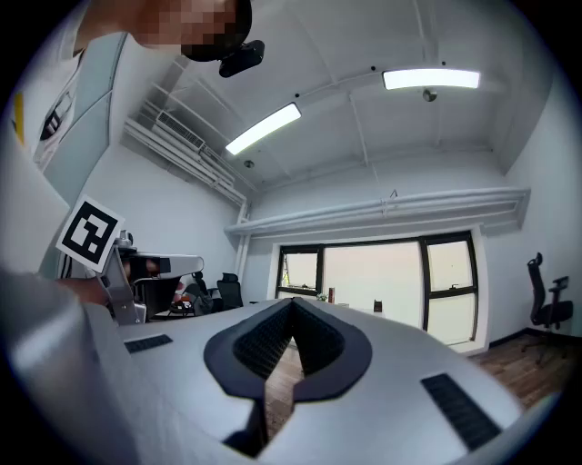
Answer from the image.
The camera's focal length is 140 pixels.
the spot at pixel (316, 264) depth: 258 cm
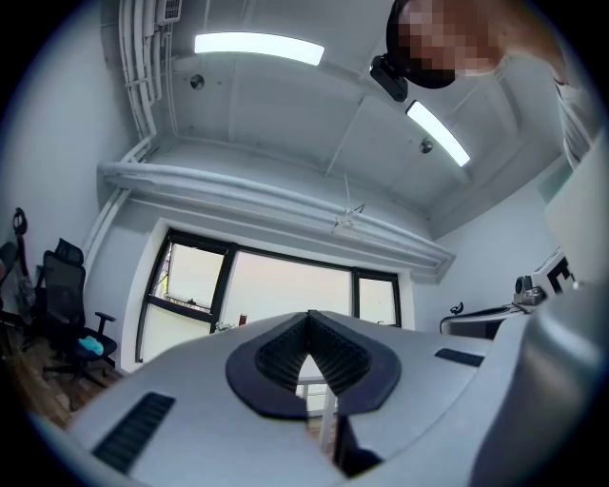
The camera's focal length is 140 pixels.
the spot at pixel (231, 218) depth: 150 cm
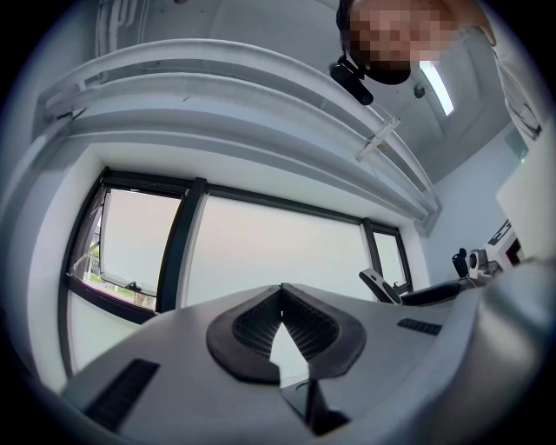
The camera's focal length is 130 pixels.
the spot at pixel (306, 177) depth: 82 cm
